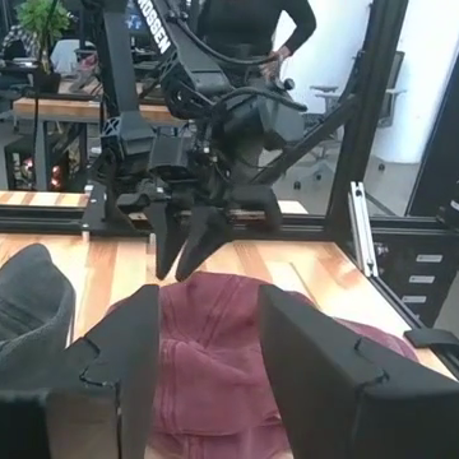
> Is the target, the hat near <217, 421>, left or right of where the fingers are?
right
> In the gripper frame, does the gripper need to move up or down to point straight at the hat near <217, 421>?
down
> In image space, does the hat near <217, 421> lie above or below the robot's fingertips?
below
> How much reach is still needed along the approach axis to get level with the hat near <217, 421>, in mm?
about 135 mm
